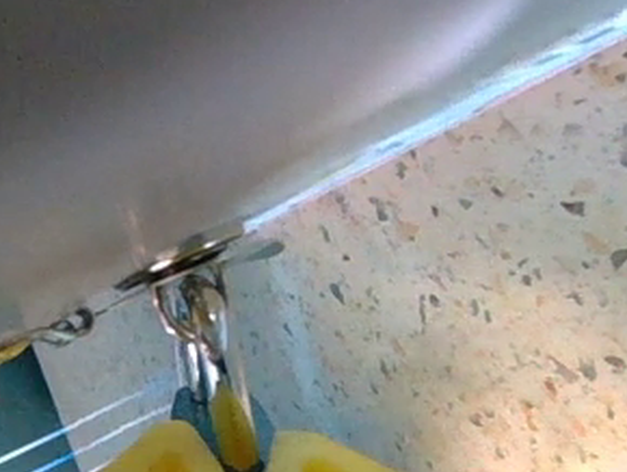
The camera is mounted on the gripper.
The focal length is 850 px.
The key at (232,427) — depth (millimeters)?

Around 90 millimetres

What's the range from the camera to the spot at pixel (312,423) (millimeters)?

Around 183 millimetres

how far away is the spot at pixel (519,107) from the camera in this shot
Use millimeters.

Around 98 millimetres

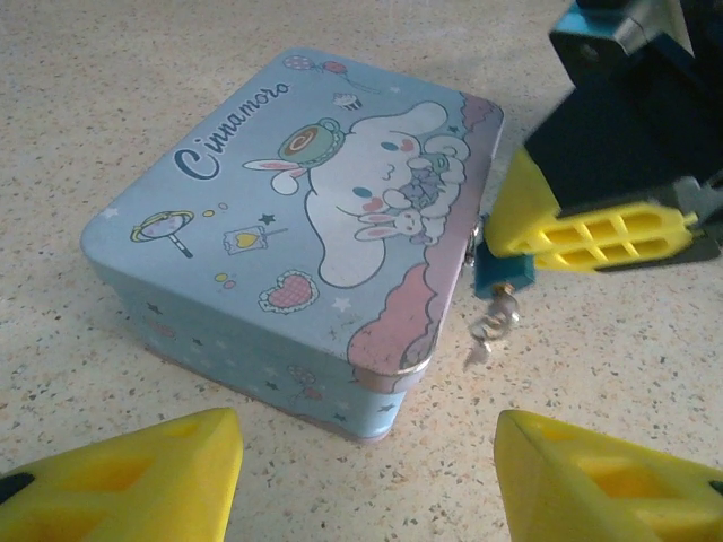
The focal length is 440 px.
The key at (493,322) — depth (millimeters)?

Around 181 millimetres

What's the range from the camera to the padlock at (503,273) (millimeters)?

Around 174 millimetres

how far away is the spot at pixel (400,287) from the camera in this shot
Use millimeters.

Around 151 millimetres

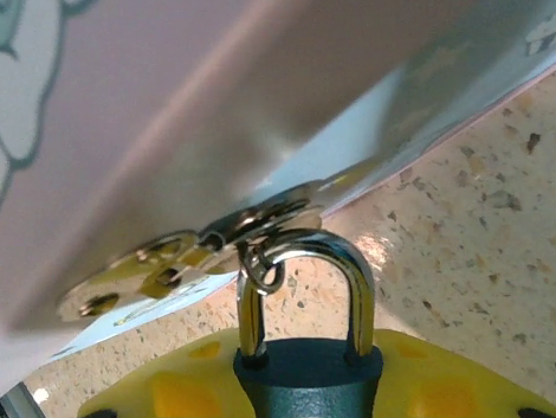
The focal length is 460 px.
The small dark blue-grey padlock at (308,411) — depth (millimeters)?

Around 67 millimetres

What's the range from the camera to the silver shackle at (363,304) (millimeters)?

Around 77 millimetres

how far away is the spot at pixel (503,165) from the camera in this shot
Use millimeters.

Around 83 millimetres

